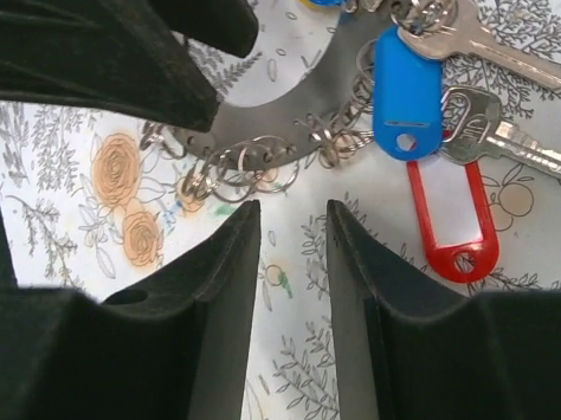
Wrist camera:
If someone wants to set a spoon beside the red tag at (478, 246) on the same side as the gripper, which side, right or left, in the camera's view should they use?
left
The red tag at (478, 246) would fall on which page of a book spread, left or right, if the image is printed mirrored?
left
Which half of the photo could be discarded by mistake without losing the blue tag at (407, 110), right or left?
left
